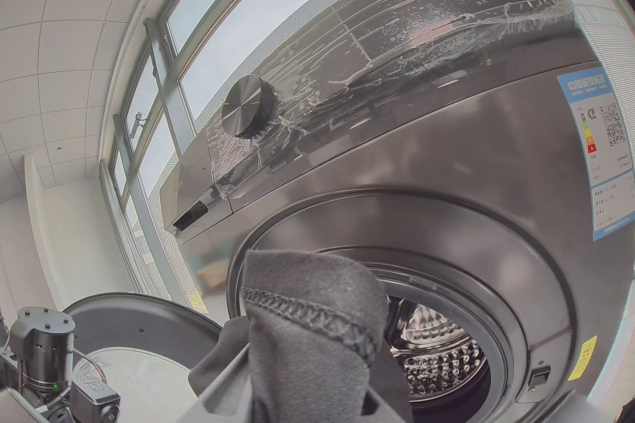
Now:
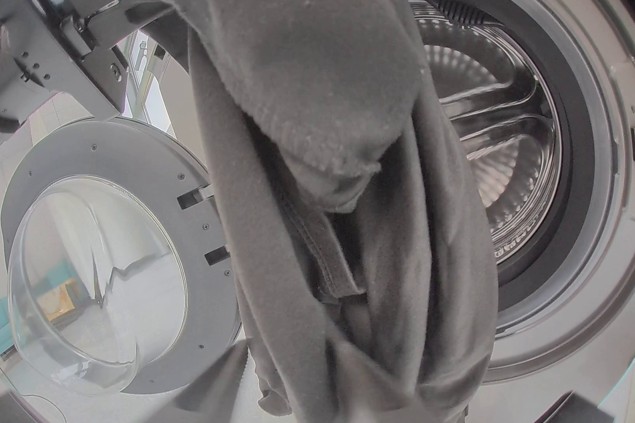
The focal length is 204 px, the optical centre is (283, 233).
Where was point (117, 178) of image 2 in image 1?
[166, 354]
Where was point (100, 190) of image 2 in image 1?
[153, 361]
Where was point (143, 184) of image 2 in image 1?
[190, 359]
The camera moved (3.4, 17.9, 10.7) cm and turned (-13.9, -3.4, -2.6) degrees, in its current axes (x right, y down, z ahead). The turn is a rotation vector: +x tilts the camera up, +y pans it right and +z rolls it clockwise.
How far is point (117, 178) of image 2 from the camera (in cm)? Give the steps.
Same point in image 1: (166, 354)
Lens distortion: too large to triangulate
Depth ≈ 20.3 cm
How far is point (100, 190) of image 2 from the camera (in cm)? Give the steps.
Same point in image 1: (153, 361)
Lens distortion: too large to triangulate
Depth ≈ 19.9 cm
